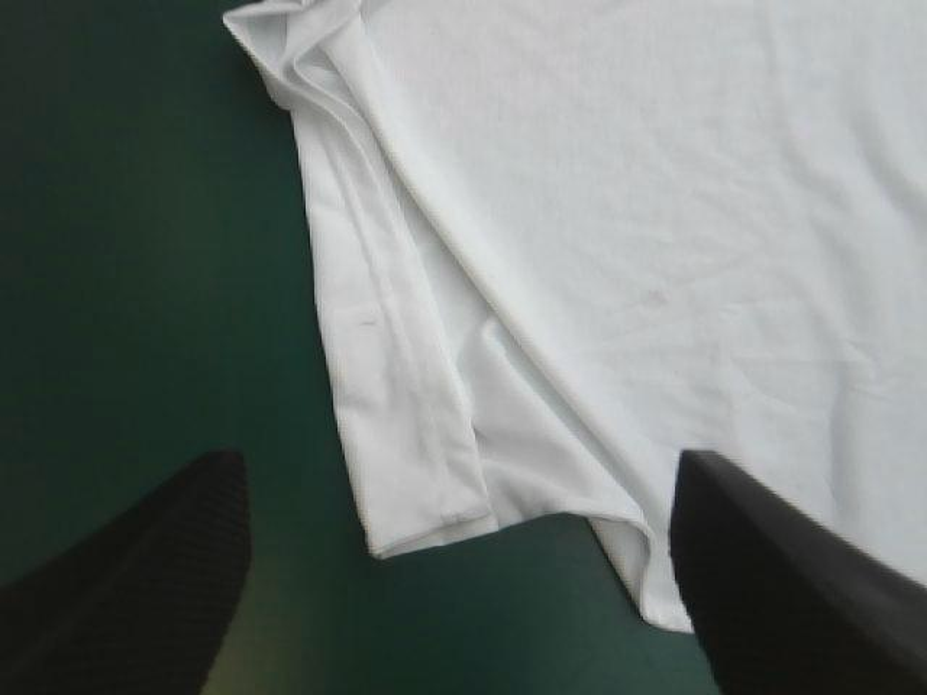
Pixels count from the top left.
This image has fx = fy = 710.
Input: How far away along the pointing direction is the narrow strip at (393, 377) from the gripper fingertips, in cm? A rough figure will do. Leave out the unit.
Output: 23
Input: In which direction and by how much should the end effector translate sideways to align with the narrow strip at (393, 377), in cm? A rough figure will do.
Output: left: 3
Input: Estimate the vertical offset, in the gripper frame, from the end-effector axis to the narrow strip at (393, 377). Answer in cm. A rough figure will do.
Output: down: 9
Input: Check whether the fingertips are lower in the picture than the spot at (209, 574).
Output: no
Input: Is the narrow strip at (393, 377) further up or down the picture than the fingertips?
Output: up
